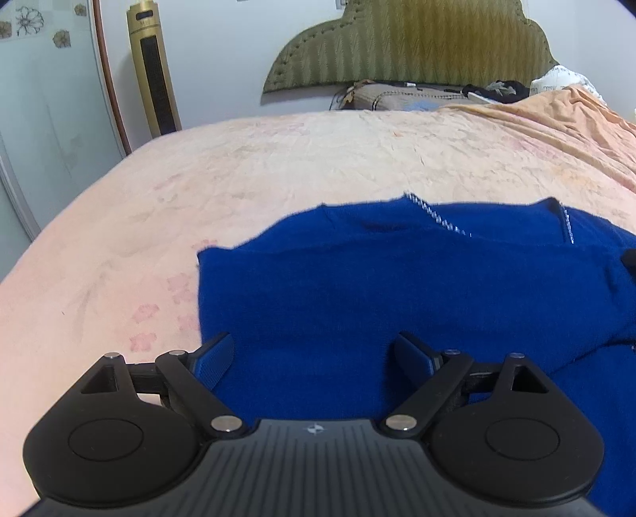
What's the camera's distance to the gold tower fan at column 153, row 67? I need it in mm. About 795 mm
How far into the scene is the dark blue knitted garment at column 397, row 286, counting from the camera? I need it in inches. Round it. About 7 in
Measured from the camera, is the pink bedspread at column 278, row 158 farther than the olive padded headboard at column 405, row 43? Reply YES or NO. NO
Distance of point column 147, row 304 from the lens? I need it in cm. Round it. About 19 cm
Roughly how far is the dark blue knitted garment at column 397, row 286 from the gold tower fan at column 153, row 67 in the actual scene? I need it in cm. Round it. About 117 cm
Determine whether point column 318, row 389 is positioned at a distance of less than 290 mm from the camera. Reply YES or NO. YES
